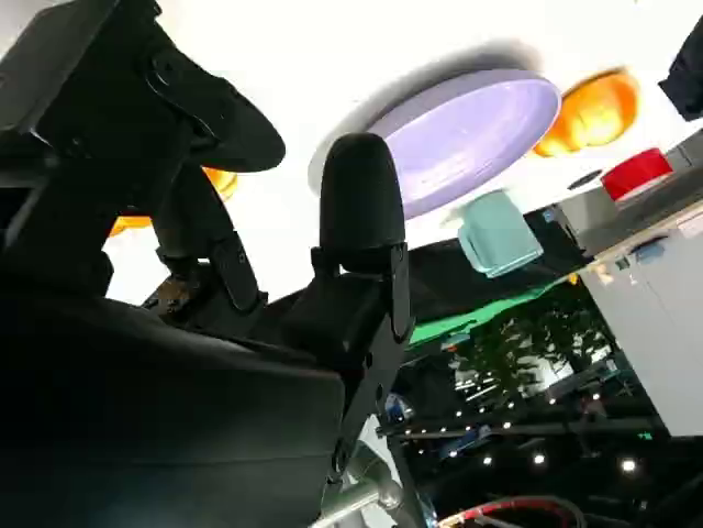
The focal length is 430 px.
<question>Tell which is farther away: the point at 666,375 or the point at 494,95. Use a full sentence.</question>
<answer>Between the point at 666,375 and the point at 494,95, the greater distance from the camera belongs to the point at 666,375.</answer>
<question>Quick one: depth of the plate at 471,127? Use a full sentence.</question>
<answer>In this image, the depth of the plate at 471,127 is roughly 0.351 m.</answer>
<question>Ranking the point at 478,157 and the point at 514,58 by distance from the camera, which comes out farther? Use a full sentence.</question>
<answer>Given the point at 478,157 and the point at 514,58, the farther one from the lens is the point at 478,157.</answer>
